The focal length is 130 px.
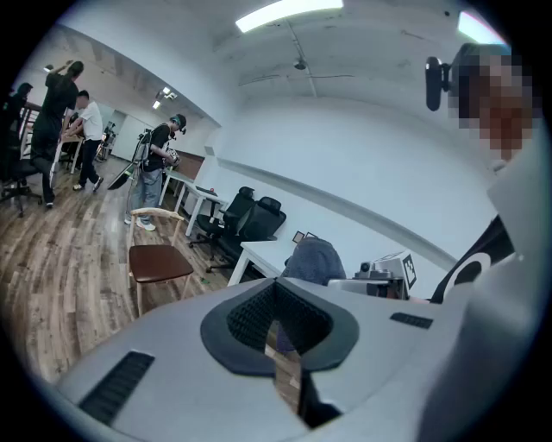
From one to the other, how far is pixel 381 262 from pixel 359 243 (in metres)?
1.450

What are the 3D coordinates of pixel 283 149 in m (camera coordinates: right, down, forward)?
(0.140, -1.030, 1.824)

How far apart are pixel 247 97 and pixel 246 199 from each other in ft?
8.662

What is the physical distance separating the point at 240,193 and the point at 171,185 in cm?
333.4

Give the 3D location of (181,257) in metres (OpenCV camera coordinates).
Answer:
(-0.685, 0.294, 0.825)

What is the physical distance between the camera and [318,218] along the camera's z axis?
1610 mm

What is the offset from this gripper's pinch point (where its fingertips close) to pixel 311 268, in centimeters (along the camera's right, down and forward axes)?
(4.0, 1.0, 4.5)

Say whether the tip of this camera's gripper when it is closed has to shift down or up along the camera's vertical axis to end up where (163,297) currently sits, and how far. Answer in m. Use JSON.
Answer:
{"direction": "down", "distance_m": 0.603}

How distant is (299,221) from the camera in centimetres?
171.5

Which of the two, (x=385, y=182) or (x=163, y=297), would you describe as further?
(x=385, y=182)

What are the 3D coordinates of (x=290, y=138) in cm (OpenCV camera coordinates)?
(24.8, -121.8, 180.0)

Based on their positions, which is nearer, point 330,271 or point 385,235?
point 330,271

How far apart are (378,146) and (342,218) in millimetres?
1057

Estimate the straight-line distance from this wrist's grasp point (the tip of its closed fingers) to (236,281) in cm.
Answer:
89.7

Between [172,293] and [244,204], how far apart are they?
1507 mm

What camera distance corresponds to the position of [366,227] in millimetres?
1348

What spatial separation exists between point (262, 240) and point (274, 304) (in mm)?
1613

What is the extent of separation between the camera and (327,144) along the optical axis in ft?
5.080

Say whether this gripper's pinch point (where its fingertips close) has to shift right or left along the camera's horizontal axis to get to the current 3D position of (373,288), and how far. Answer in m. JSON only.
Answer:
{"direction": "right", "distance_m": 0.127}

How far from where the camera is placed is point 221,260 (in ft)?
5.920

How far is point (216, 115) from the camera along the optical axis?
7.105 ft

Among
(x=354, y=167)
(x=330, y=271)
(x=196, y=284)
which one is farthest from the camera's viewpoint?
(x=354, y=167)

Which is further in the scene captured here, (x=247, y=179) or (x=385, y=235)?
(x=247, y=179)

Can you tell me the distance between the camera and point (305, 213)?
5.550 ft

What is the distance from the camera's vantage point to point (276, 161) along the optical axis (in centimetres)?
184.8

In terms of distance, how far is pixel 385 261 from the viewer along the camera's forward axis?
0.174 meters

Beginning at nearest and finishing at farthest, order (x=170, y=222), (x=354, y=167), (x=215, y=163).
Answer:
(x=354, y=167), (x=170, y=222), (x=215, y=163)
